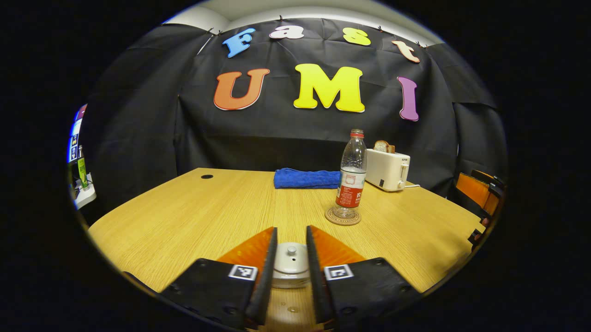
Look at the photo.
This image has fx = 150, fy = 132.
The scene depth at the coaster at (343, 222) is 11 in.
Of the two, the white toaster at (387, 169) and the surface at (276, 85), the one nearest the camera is the white toaster at (387, 169).
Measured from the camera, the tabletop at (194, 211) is 11 in away.
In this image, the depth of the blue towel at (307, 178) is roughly 22 in.
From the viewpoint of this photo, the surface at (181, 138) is 26 in away.
